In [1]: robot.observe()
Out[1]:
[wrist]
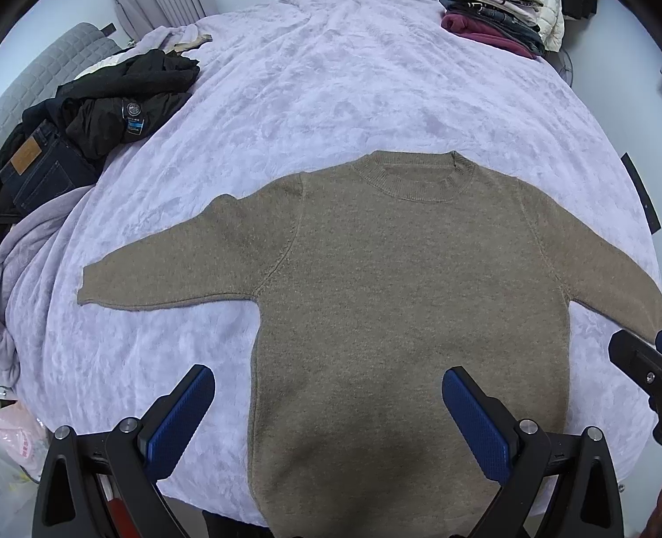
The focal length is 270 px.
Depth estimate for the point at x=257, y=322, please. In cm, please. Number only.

32.5

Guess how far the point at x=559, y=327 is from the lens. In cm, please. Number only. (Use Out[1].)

26.2

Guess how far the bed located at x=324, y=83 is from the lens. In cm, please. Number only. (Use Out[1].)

47.1

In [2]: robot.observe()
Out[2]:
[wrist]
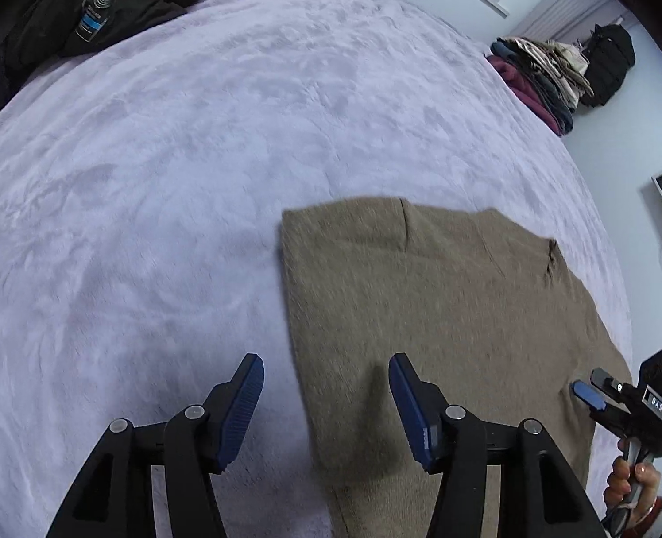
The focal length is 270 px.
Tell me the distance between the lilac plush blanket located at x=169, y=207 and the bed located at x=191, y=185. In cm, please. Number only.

2.1

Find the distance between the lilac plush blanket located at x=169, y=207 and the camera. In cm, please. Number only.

14.7

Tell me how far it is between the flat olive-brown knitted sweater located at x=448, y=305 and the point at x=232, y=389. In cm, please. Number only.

15.8

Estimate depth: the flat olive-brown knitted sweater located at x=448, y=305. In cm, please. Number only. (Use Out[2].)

18.6

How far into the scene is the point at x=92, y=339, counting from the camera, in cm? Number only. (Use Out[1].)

34.0

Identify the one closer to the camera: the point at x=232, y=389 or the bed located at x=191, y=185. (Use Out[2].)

point at x=232, y=389

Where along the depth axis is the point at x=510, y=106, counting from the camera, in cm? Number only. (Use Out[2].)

43.7

